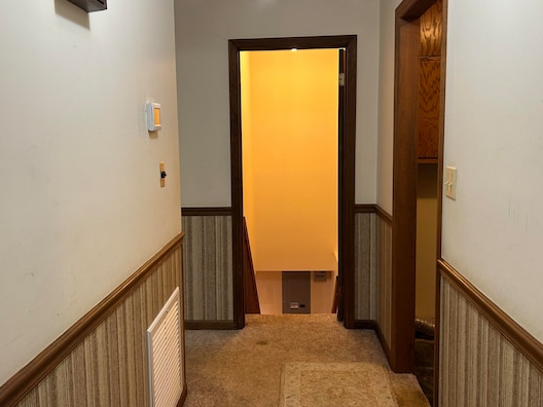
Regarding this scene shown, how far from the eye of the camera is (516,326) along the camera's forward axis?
1.17m

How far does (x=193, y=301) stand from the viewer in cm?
336

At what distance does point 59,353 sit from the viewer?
1.12 m

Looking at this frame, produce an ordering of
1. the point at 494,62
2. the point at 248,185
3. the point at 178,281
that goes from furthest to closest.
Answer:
the point at 248,185
the point at 178,281
the point at 494,62

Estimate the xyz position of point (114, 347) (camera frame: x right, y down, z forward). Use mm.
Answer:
(-505, 465, 1487)

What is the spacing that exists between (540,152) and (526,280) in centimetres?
31

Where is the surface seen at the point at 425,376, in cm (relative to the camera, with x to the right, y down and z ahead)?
(90, 101, 272)

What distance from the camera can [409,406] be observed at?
2.39 m

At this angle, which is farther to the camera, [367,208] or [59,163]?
[367,208]

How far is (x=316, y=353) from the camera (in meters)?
2.98

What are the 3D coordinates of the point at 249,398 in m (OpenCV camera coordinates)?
(-0.12, 1.05, 2.49)

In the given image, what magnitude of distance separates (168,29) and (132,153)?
2.56 feet

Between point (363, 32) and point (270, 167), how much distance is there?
2.29 m

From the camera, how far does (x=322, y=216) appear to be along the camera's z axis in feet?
17.2

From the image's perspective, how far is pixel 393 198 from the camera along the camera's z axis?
8.72 feet

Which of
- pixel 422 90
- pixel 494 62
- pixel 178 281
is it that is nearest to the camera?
pixel 494 62

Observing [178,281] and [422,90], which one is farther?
[422,90]

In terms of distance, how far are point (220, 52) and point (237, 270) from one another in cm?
153

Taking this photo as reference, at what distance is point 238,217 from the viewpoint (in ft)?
10.7

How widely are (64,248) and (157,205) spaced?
0.79m

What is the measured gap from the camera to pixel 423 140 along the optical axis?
2.88 m

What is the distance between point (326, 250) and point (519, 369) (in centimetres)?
417
